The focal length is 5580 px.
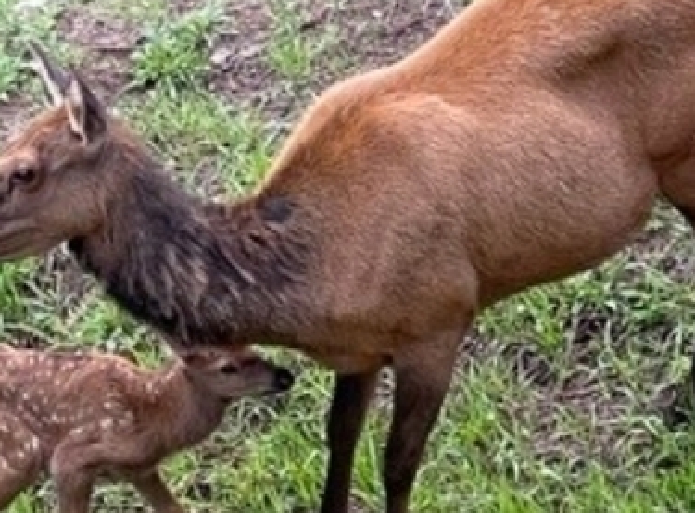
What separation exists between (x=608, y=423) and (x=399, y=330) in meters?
2.06

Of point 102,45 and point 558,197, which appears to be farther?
point 102,45

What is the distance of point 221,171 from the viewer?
1846 cm

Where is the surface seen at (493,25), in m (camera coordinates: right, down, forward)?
(0.40, -0.63, 15.14)

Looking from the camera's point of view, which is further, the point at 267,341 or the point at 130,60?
the point at 130,60

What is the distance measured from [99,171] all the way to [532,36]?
137 centimetres

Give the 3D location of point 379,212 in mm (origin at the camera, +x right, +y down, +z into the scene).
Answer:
(82, -116, 14514)

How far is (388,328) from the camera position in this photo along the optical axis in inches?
572

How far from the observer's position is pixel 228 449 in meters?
16.8

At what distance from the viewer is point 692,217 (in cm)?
1574

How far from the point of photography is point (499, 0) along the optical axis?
1525 centimetres

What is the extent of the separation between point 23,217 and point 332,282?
85 cm

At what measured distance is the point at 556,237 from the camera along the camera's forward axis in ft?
49.2

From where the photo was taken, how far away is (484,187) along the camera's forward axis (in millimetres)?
14731

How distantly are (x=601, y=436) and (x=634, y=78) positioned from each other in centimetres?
161

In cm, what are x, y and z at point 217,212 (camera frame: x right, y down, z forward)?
(-34, -12, 1484)

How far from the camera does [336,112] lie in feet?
49.2

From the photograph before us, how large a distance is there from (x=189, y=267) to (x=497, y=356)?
261 cm

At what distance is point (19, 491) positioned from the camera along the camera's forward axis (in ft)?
49.2

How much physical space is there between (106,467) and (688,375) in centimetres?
246

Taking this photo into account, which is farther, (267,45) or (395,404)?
(267,45)
